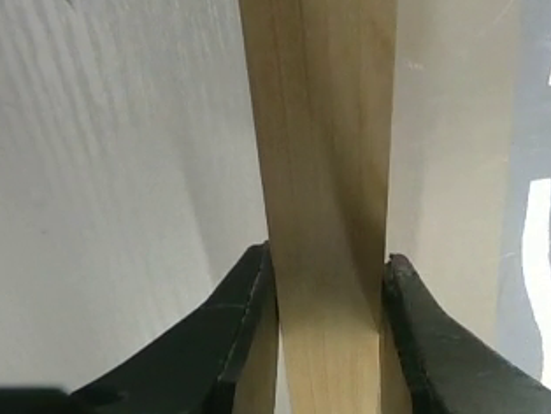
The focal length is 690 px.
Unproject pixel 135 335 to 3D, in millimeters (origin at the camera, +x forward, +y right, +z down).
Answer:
(214, -42, 39)

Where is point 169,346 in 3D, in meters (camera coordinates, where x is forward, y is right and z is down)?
(0.094, -0.014, 0.019)

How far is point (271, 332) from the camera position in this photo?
122 millimetres

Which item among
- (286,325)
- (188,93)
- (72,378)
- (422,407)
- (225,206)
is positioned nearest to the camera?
(422,407)

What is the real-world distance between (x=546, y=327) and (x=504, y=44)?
103mm

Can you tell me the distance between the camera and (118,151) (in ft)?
0.565

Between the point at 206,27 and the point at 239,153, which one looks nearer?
the point at 206,27

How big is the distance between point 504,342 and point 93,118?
145 millimetres

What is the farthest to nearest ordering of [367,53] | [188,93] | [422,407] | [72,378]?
[72,378] > [188,93] > [367,53] > [422,407]

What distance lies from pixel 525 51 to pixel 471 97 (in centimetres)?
1.7

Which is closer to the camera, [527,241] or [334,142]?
[334,142]

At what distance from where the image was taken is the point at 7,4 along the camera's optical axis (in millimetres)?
148

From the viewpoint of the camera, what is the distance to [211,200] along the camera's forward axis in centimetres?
18.2

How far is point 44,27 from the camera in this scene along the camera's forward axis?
0.152 meters

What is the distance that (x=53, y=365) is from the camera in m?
0.221

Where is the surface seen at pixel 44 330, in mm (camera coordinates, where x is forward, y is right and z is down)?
(211, -69, 37)

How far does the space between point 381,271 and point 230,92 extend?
6.1 centimetres

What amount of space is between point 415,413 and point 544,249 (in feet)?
0.438

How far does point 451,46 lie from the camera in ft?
0.510

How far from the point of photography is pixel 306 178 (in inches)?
4.52

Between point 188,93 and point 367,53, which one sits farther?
point 188,93

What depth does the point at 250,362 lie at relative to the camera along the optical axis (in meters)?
0.094

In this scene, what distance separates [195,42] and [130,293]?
0.269 ft
